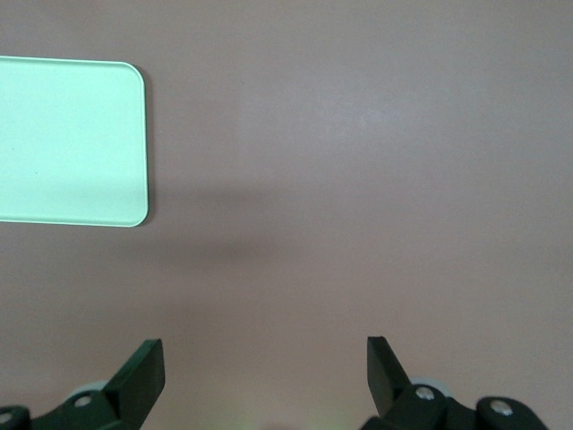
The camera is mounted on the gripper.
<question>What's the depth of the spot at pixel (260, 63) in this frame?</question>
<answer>roughly 21.3 inches</answer>
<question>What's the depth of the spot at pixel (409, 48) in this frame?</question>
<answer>roughly 21.0 inches</answer>
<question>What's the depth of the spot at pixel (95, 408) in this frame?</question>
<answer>roughly 3.9 inches</answer>
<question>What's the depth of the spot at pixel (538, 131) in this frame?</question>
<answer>roughly 21.9 inches</answer>
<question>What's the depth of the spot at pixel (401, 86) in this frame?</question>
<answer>roughly 21.4 inches</answer>
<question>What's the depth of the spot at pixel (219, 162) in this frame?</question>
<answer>roughly 22.6 inches</answer>
